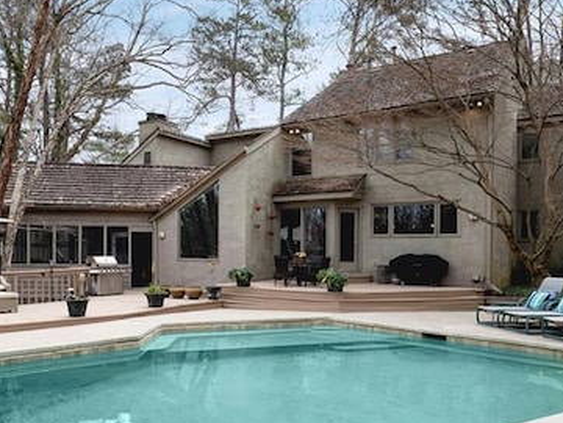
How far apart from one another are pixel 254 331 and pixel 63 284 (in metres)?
7.18

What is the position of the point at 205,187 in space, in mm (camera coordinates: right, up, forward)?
(-2698, 833, 18517)

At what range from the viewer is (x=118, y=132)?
27855 millimetres

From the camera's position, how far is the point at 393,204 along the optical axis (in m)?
18.5

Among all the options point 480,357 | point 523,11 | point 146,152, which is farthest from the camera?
point 146,152

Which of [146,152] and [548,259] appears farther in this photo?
[146,152]

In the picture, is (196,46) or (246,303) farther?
(196,46)

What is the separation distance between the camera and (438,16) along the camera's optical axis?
596 inches

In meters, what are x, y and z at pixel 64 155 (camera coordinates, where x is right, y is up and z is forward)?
(-10.84, 2.77, 25.68)

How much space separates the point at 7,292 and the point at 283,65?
19.1 meters

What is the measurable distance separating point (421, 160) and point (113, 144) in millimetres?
16860

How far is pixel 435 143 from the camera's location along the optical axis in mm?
18079

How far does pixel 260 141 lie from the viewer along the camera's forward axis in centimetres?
1921

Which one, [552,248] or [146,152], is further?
[146,152]

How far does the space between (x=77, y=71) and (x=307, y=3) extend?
19.9 meters

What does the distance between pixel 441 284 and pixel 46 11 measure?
49.2 feet

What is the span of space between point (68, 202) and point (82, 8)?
22.1ft

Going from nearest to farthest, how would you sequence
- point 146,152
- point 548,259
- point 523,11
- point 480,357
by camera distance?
1. point 480,357
2. point 523,11
3. point 548,259
4. point 146,152

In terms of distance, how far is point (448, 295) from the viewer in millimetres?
15956

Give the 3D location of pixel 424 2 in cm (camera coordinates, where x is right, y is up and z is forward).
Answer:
(326, 482, 1313)

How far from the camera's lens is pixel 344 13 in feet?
17.8

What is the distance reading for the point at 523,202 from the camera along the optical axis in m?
19.2

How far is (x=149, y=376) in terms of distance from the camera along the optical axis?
8775mm
